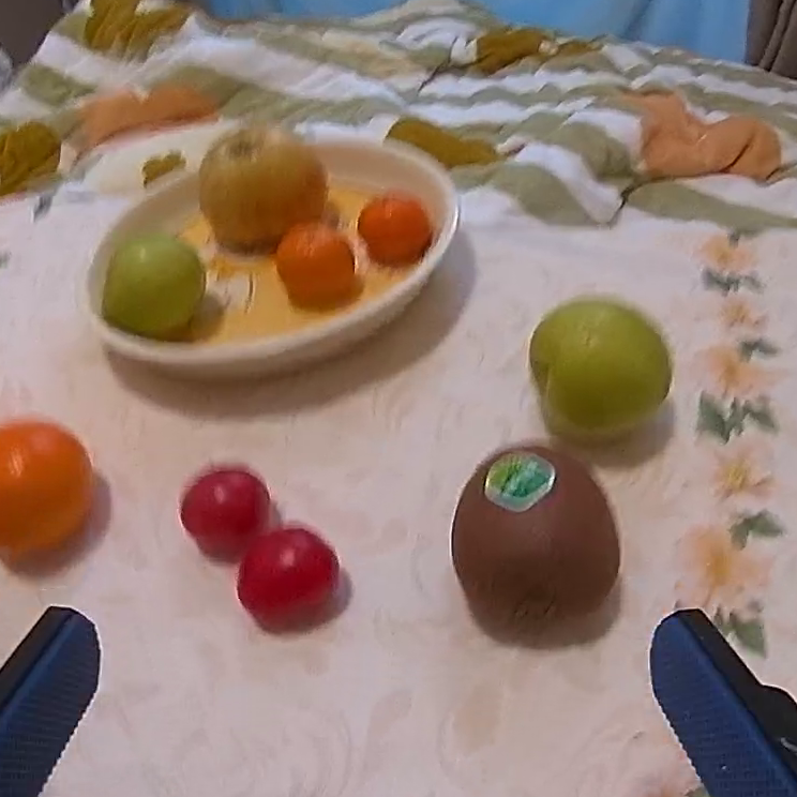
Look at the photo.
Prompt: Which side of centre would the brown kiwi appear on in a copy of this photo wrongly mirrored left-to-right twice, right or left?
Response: right

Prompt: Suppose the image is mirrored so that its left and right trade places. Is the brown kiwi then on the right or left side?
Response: left

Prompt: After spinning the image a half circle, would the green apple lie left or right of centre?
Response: left

